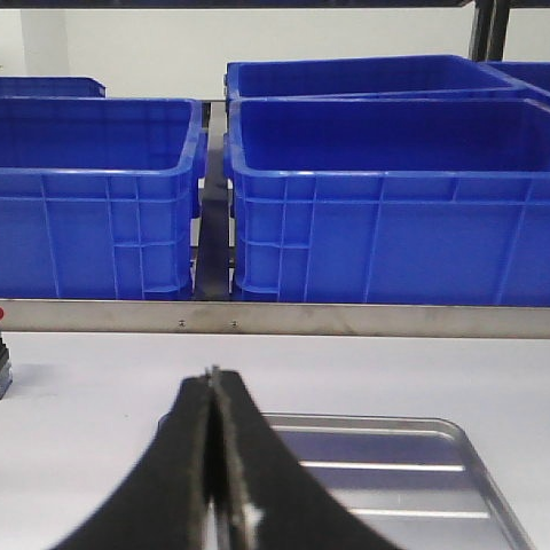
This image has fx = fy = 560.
Figure out whether the silver metal tray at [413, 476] lies left or right of the hand.
Answer: right
Per the end effector's camera, does it need to go up or down to point at the silver metal tray?
Answer: down
Suppose you drive the end effector forward by 50 cm. Would you still come up short of the silver metal tray? Reply YES or NO.
Answer: NO.
